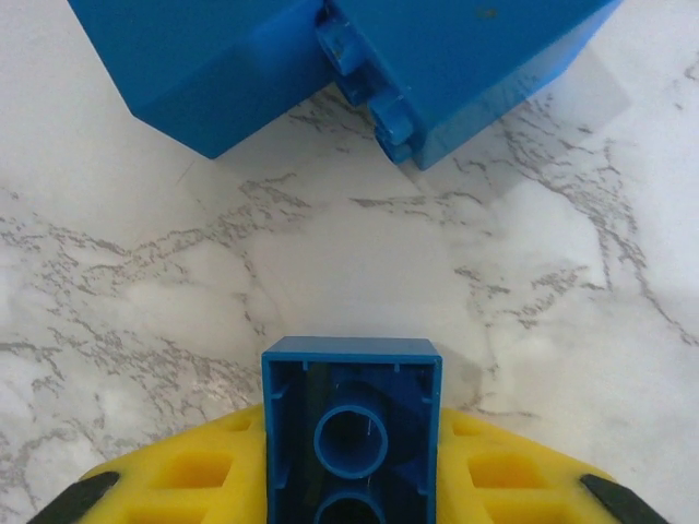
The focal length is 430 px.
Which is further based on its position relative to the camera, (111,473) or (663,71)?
(663,71)

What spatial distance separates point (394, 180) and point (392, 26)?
36mm

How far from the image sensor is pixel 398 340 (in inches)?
3.67

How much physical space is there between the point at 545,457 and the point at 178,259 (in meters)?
0.088

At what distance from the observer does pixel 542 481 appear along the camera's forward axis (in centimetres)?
6.8

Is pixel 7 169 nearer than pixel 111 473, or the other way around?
pixel 111 473

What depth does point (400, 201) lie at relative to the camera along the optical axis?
0.099 meters

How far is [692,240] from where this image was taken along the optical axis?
0.091 meters

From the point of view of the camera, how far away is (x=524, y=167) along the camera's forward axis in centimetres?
9.5

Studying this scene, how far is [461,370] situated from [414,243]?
0.030 meters

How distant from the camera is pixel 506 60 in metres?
0.065

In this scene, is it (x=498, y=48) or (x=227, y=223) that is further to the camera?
(x=227, y=223)

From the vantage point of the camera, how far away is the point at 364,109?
9.9cm

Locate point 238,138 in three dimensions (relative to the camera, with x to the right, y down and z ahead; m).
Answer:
(-0.026, -0.030, 0.101)

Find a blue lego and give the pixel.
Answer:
[352,420]

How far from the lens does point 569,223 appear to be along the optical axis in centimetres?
9.4

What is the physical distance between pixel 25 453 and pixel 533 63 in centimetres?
14.5

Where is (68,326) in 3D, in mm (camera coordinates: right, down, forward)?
(-72, 16, 109)
